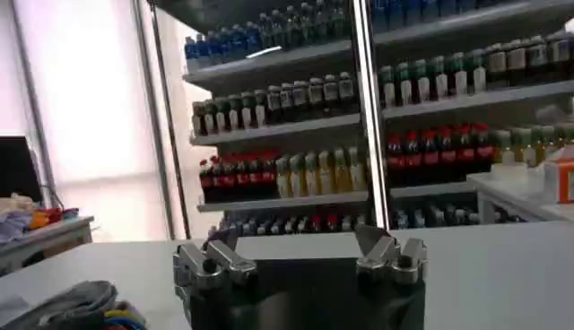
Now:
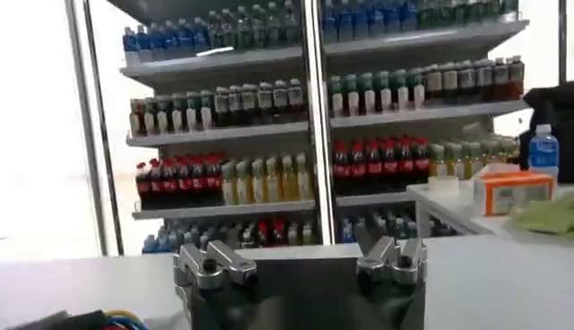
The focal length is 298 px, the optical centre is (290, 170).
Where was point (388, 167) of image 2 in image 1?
[446, 156]
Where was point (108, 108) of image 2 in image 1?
[175, 112]
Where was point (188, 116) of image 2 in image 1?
[244, 115]
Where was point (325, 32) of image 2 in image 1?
[374, 22]
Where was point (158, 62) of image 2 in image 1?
[214, 66]
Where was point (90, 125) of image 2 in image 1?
[158, 128]
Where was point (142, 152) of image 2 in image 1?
[205, 151]
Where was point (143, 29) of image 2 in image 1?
[202, 37]
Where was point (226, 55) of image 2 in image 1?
[276, 54]
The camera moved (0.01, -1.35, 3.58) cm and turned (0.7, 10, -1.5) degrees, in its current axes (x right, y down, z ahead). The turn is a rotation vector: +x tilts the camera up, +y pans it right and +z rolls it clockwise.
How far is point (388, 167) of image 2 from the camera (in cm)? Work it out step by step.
Same point in image 1: (446, 156)
Lens distortion: small
With the camera's turn undone = (446, 156) rotated by (-0.7, -10, 1.5) degrees = (385, 164)
Parallax in x = 385 - 388 = -3 px, too small to triangulate
Depth ~ 132.9 cm
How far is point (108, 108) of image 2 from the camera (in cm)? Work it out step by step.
Same point in image 1: (175, 112)
Lens distortion: small
With the camera's turn undone = (175, 112) rotated by (-0.7, -10, 1.5) degrees = (112, 107)
Parallax in x = 112 - 108 = 4 px, too small to triangulate
Depth ~ 207.8 cm
